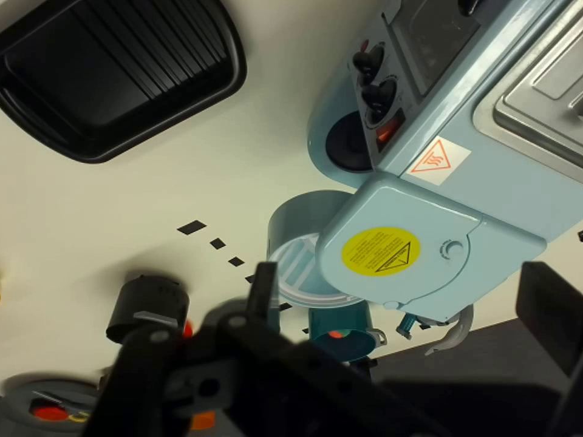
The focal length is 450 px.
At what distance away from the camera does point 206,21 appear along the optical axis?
42.5cm

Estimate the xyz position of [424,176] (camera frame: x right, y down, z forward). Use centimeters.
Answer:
(9.5, -3.0, 31.4)

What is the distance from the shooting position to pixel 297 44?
1.472 ft

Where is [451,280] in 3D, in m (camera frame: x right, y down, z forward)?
(0.143, 0.055, 0.393)

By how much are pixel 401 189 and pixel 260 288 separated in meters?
0.206

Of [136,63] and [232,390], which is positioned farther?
[136,63]

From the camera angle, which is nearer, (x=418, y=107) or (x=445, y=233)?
(x=418, y=107)

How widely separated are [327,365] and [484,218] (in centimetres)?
29.1

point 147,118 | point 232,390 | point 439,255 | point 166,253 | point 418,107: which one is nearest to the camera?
point 232,390

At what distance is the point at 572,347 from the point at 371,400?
0.080 m

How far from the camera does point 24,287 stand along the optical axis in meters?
0.733

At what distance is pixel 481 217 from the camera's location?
0.341 metres

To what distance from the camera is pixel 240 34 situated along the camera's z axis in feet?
1.449

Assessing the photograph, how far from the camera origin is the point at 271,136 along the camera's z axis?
53.0cm

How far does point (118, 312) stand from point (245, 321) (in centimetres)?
61.1

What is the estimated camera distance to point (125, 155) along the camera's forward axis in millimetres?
547

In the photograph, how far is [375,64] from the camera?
364 mm

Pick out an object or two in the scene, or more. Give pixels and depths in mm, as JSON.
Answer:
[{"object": "small round button", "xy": [454, 249], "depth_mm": 359}, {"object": "black pan", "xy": [113, 73], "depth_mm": 466}, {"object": "yellow round sticker", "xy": [380, 251], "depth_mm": 363}]
